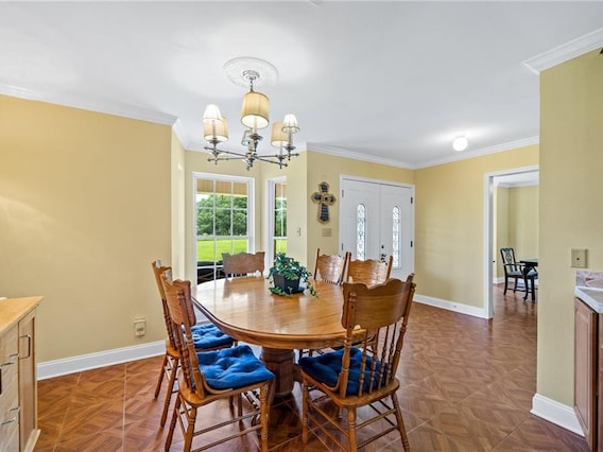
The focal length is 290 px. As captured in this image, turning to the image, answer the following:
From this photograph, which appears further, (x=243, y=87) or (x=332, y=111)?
(x=332, y=111)

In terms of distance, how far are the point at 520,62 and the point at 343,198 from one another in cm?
269

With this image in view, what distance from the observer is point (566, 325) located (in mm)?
1949

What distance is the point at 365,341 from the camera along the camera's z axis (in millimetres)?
1446

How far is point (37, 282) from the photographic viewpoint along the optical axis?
2.51 metres

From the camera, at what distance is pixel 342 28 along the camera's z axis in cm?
172

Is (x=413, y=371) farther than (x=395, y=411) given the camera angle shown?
Yes

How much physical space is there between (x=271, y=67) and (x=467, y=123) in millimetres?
2426

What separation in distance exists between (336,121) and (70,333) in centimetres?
337

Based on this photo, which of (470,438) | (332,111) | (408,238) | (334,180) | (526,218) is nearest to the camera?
(470,438)

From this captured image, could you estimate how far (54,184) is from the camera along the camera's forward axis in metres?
2.56

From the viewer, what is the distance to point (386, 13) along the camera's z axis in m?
1.60

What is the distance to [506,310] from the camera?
4.76m

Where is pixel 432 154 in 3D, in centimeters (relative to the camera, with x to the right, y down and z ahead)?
(211, -115, 466)

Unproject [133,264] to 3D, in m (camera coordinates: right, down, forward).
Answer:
(-1.70, 0.39, 2.91)

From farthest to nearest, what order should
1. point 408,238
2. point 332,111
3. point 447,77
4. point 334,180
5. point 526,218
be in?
1. point 526,218
2. point 408,238
3. point 334,180
4. point 332,111
5. point 447,77

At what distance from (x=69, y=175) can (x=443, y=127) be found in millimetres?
3942

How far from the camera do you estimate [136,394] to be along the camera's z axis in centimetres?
230

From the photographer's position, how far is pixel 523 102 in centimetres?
275

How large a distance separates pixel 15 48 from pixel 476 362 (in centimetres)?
453

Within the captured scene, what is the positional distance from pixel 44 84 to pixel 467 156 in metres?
5.19

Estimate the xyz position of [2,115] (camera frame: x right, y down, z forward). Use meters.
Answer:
(-2.49, -0.93, 2.39)

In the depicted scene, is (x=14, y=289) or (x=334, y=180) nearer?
(x=14, y=289)
